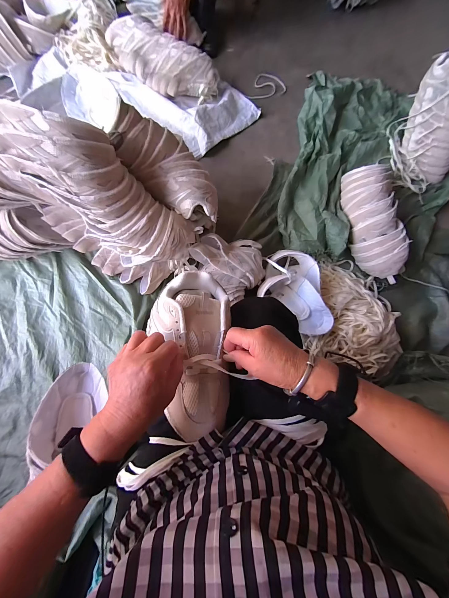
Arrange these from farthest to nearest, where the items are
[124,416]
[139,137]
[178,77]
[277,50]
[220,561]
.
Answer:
1. [277,50]
2. [178,77]
3. [139,137]
4. [124,416]
5. [220,561]

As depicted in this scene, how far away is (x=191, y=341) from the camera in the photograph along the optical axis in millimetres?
330

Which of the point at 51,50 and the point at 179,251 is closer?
the point at 179,251

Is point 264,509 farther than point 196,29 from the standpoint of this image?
No

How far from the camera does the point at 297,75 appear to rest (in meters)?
1.11

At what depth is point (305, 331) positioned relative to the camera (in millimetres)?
699

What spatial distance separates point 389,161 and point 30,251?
1407 mm

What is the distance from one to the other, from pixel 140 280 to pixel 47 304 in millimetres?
310

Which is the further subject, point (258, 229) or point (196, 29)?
point (196, 29)

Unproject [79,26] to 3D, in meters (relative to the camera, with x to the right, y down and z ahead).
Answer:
(-0.632, -1.188, 1.003)

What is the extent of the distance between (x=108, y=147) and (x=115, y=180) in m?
0.06

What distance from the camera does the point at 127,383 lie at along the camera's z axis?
0.26 m

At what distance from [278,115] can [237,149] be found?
0.865 feet

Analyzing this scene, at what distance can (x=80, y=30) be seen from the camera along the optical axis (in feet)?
3.30

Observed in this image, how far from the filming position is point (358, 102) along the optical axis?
41.32 inches

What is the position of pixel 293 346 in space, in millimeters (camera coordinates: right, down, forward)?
(88, 61, 298)

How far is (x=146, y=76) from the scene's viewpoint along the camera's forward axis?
0.96m

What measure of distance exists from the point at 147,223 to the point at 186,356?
1.254 ft

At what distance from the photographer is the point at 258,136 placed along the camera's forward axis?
1.00 meters

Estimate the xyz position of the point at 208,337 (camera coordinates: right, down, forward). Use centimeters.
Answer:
(-2.4, 5.7, 33.8)

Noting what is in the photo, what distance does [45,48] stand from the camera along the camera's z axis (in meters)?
1.01

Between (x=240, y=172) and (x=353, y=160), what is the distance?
471 millimetres

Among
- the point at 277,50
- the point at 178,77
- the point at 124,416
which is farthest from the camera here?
the point at 277,50
